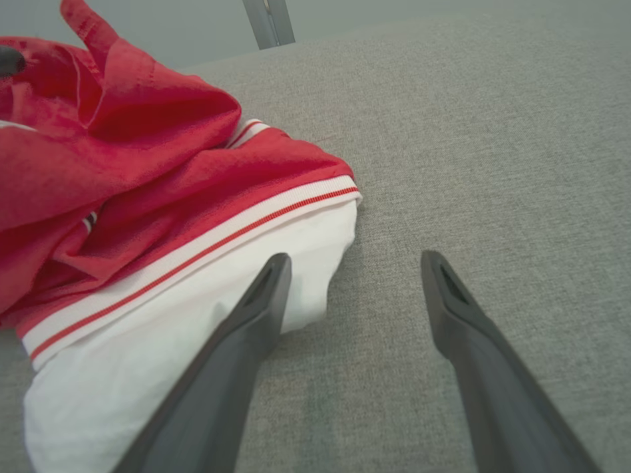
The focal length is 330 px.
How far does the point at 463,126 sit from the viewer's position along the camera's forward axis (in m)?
0.188

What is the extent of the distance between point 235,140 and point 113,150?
0.059 metres

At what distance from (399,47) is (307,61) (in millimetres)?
83

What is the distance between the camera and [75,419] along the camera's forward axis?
11.8 cm

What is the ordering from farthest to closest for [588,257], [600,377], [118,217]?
[118,217]
[588,257]
[600,377]

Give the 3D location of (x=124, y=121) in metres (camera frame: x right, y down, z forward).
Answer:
(-0.089, -0.054, 0.159)

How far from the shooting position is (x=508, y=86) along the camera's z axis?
0.206 metres

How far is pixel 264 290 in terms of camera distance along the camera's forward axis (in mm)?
93

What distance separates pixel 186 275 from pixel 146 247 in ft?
0.085

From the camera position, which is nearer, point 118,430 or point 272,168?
point 118,430

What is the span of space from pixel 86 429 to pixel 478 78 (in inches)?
11.06

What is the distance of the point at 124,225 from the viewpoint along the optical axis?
0.159 meters

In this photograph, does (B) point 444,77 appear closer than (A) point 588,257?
No

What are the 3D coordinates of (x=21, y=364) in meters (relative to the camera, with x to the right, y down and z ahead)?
(-0.135, 0.059, 0.157)

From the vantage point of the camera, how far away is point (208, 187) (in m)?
0.166

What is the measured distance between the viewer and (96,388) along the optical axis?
12.2cm

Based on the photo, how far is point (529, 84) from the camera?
204 millimetres

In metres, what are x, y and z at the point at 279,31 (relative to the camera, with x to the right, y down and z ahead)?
(-0.068, -0.398, 0.640)

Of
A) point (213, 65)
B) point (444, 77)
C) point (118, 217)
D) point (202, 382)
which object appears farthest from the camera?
point (213, 65)

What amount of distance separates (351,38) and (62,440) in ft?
1.161

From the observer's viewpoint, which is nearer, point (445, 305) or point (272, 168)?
point (445, 305)

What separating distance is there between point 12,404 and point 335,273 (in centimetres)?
15.2

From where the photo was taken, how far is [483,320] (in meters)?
0.074
